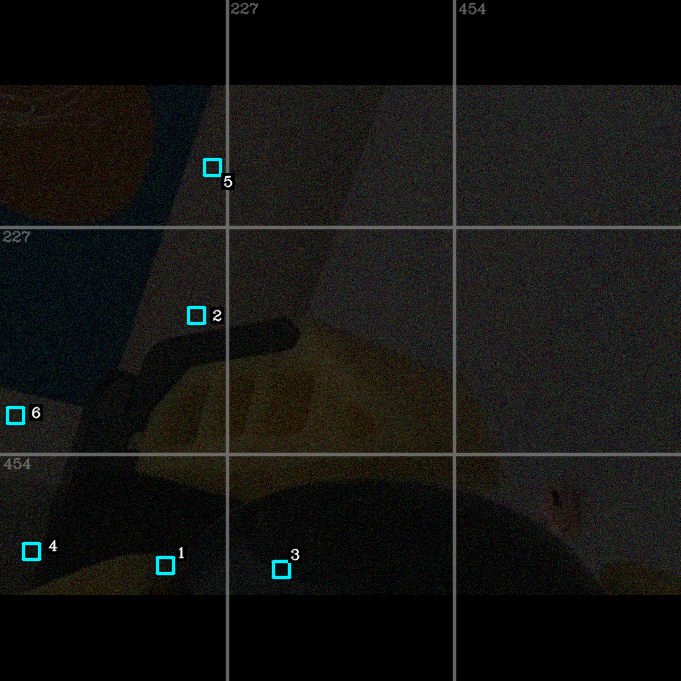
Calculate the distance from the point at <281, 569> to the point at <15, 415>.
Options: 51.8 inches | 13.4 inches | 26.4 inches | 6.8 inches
26.4 inches
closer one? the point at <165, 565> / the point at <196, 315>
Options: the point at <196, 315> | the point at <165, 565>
the point at <165, 565>
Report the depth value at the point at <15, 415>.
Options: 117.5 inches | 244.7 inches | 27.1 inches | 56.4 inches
27.1 inches
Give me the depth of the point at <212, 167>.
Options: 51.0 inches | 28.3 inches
28.3 inches
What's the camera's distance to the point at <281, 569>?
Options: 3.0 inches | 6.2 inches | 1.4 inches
3.0 inches
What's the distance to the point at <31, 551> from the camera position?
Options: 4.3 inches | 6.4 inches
6.4 inches
